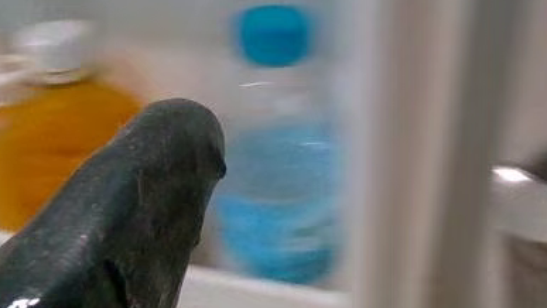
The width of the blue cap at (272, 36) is 3 cm.
